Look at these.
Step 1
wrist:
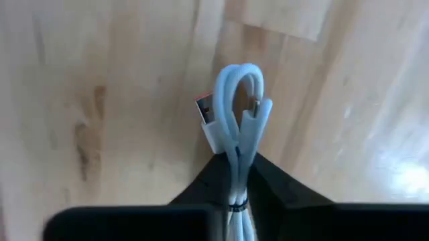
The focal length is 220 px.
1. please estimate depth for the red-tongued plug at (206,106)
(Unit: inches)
3.7 inches
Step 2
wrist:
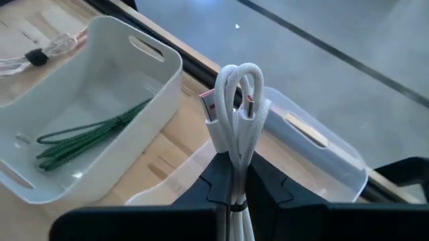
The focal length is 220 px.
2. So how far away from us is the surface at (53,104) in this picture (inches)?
10.8 inches
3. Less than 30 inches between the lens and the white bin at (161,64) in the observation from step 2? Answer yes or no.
yes
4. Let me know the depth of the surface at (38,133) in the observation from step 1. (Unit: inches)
3.6 inches
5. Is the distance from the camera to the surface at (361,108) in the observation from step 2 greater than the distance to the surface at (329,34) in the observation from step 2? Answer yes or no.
no
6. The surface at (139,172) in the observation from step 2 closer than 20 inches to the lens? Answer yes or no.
yes
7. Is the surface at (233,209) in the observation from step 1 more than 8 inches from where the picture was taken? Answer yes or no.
no
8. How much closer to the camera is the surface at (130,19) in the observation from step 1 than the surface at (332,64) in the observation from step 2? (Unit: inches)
58.6 inches
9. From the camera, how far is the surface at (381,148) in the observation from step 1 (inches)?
4.4 inches
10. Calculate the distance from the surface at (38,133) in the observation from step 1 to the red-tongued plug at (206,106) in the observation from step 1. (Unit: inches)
2.8 inches
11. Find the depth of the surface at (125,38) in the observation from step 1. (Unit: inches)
3.2 inches
